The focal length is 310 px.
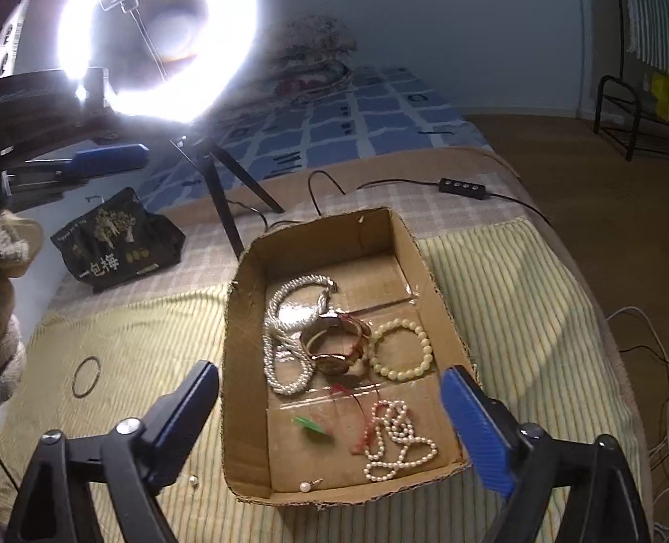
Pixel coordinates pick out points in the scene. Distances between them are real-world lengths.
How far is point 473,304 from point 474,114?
5.217ft

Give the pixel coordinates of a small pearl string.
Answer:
(399, 445)

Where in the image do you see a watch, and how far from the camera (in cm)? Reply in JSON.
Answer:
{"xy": [335, 356], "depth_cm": 24.9}

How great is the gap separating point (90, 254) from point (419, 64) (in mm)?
1572

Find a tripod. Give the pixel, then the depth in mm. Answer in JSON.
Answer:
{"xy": [221, 204], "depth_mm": 391}

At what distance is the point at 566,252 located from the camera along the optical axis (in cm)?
31.3

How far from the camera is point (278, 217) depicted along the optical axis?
0.47 metres

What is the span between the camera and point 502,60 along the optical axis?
116.9cm

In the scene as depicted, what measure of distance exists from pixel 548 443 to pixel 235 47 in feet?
1.27

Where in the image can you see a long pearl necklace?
(275, 331)

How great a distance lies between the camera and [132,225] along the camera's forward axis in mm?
393

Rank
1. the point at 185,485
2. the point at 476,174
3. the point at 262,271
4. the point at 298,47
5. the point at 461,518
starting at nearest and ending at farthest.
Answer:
the point at 461,518
the point at 185,485
the point at 262,271
the point at 476,174
the point at 298,47

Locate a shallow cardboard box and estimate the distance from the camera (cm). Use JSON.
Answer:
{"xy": [244, 331], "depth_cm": 27.5}

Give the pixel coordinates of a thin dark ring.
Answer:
[86, 376]

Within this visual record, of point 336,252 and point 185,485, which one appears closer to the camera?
point 185,485

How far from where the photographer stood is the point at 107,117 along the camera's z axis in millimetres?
97

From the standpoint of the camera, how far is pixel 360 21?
1091 millimetres

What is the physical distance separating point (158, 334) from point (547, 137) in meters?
1.70

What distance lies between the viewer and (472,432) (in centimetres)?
8.3

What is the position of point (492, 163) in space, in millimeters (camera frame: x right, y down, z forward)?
(277, -189, 461)

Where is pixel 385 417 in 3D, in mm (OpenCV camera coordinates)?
(41, 115, 220)

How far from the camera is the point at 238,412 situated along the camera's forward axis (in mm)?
213

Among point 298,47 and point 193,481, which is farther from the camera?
point 298,47
